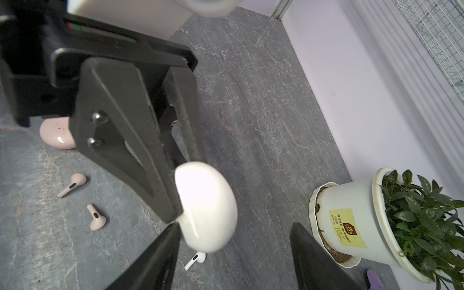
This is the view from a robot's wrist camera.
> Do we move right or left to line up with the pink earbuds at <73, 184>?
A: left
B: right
A
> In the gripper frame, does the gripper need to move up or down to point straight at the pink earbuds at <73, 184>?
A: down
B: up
A
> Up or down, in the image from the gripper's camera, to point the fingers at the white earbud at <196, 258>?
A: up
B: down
B
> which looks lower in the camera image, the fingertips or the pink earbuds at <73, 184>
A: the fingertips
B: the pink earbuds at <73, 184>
A
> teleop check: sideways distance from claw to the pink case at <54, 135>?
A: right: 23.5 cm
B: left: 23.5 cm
B
